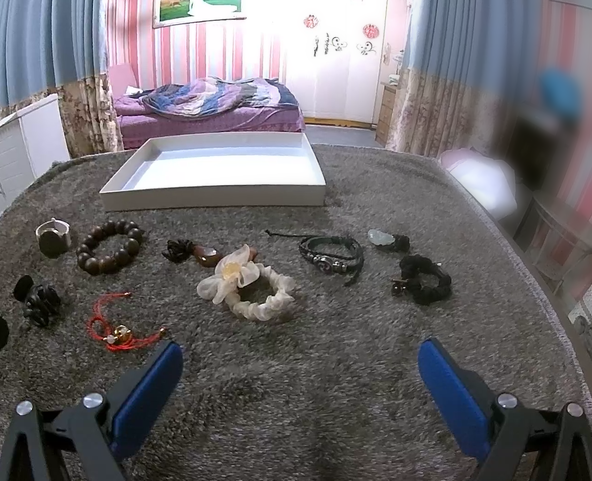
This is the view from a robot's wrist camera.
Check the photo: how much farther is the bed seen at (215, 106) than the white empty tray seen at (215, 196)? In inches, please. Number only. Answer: 67.8
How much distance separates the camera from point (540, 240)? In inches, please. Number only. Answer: 50.3
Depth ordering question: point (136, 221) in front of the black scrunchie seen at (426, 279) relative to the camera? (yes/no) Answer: no
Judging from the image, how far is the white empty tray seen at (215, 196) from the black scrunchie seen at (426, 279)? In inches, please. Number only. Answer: 11.1
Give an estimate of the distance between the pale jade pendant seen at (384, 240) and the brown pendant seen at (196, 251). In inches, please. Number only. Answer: 8.6
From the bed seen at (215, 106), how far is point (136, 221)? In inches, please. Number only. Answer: 82.6
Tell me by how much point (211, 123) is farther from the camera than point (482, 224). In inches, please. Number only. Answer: 66.3
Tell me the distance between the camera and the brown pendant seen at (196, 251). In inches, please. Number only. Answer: 11.7
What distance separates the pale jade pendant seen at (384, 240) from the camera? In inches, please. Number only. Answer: 13.2
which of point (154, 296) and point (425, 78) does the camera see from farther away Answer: point (425, 78)
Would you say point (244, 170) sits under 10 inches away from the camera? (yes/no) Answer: no
